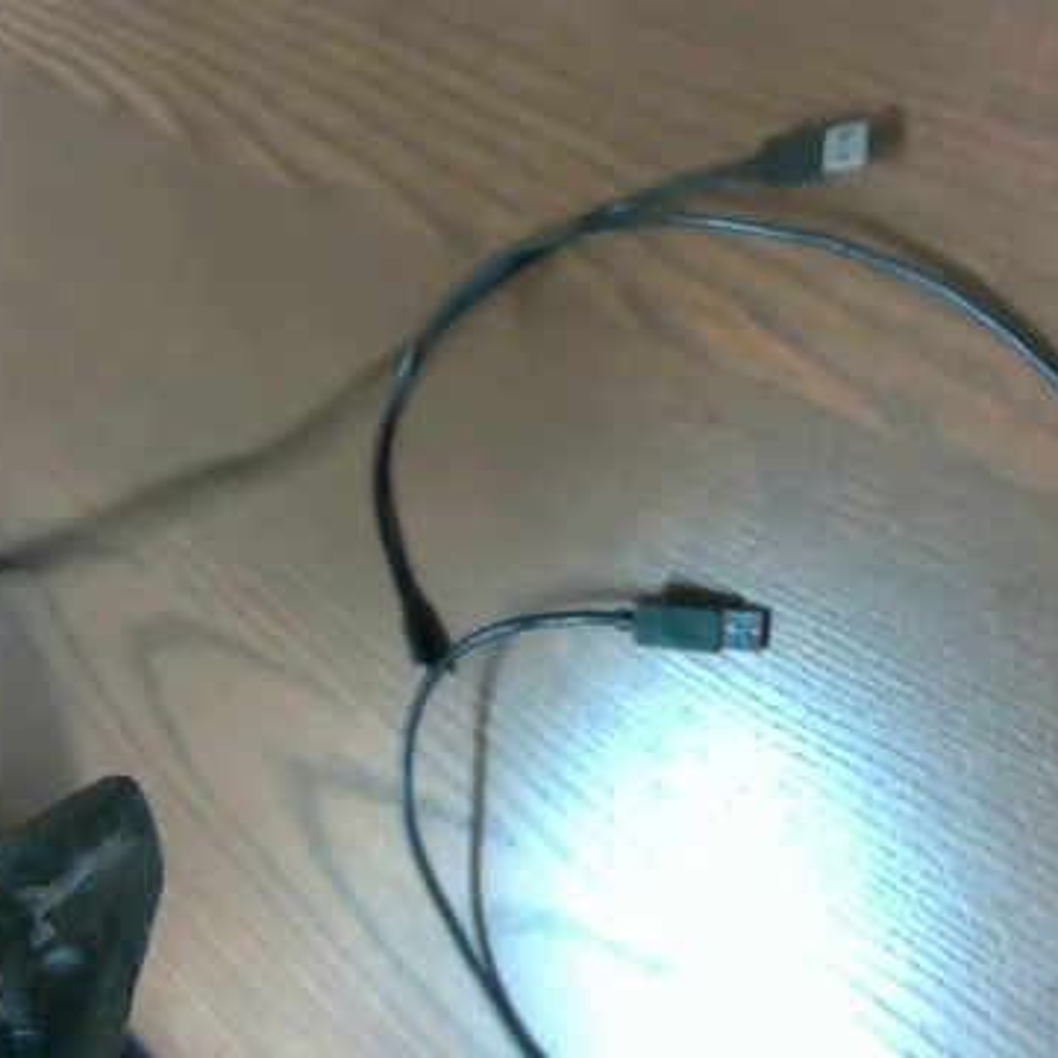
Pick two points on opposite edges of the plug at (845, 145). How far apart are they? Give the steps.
Actual size ≈ 4.5 cm
Opposite edges: (750, 168), (899, 133)
Size in pixels = √((899 − 750)² + (168 − 133)²) = 153 px
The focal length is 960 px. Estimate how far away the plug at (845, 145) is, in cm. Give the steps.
Distance = focal length × actual size / size in pixels = 960 × 4.5 / 153 = 28.2 cm
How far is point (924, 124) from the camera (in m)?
0.28
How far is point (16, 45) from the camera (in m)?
0.49
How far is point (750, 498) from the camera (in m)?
0.30
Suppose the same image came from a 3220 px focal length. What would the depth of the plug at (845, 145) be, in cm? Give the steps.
Distance = focal length × actual size / size in pixels = 3220 × 4.5 / 153 = 94.7 cm
